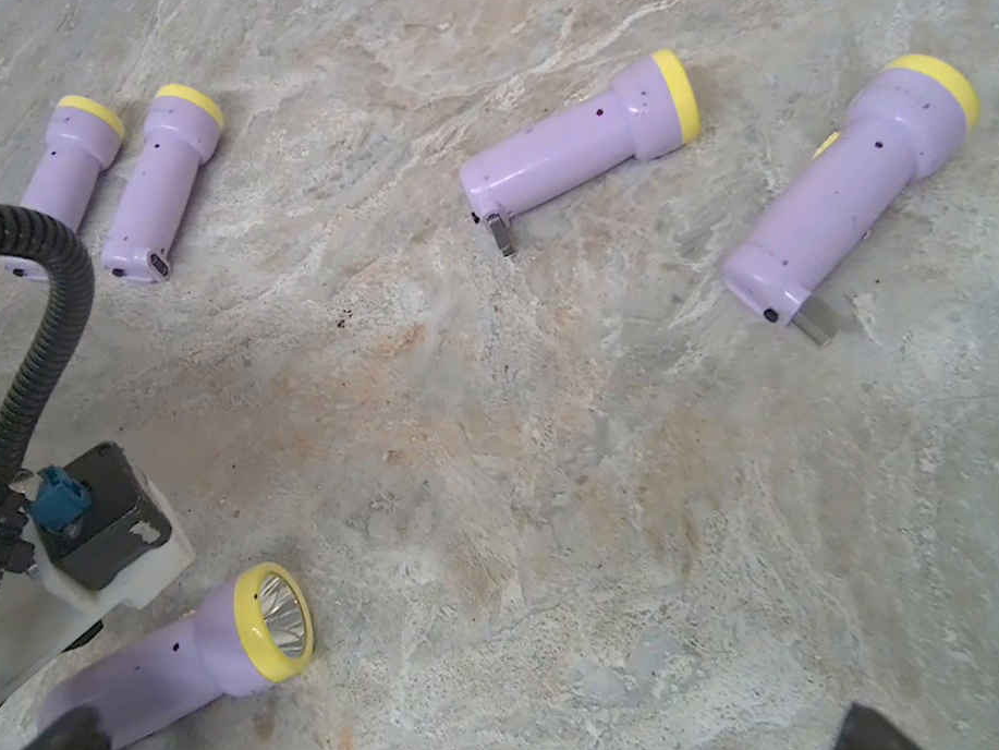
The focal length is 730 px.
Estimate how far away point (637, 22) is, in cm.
44.2
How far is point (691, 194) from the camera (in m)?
0.38
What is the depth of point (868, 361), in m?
0.31
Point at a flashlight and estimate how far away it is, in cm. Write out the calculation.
Pixel: (910, 121)
Edge pixels: (765, 319), (939, 60)
Size in pixels = √((939 − 765)² + (319 − 60)²) = 312 px
Real size ≈ 12.8 cm
Distance = focal length × real size / size in pixels = 730 × 12.8 / 312 = 29.9 cm
